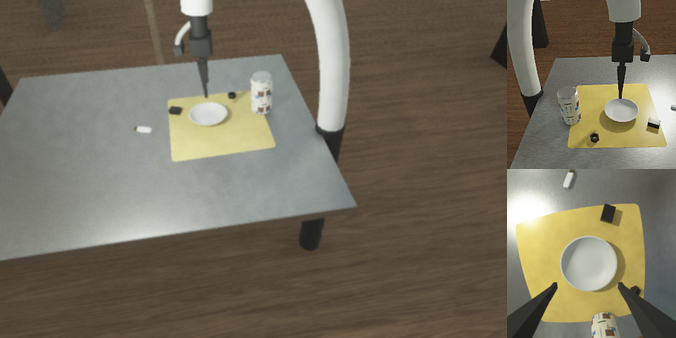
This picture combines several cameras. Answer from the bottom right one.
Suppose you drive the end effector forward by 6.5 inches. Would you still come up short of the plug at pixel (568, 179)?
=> nope
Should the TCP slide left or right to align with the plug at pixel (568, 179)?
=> left
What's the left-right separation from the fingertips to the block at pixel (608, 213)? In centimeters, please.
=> right by 4.1 centimeters
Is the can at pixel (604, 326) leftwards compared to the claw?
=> nope
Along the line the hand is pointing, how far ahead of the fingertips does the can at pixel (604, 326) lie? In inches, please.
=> 2.0 inches
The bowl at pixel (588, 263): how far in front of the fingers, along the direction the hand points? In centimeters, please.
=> 10.3 centimeters
